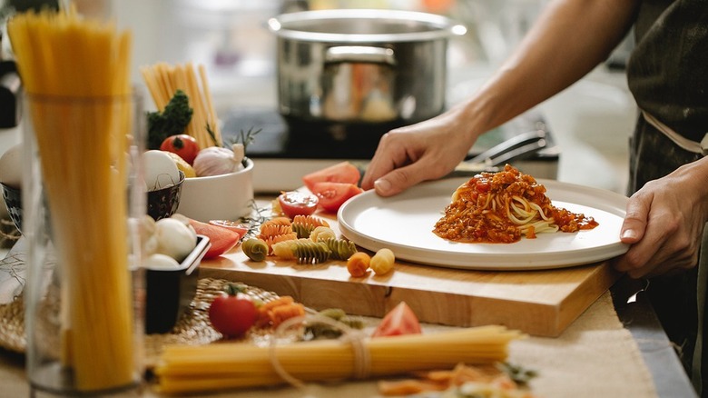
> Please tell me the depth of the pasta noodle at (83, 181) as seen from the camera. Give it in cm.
Depth: 90.5 cm.
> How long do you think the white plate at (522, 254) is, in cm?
It measures roughly 26.4 cm.
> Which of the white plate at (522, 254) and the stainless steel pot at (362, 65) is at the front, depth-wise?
The white plate is nearer.
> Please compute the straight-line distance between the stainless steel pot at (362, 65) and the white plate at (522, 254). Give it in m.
0.508 m
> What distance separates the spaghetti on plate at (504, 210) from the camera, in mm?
I'd say 1187 mm.
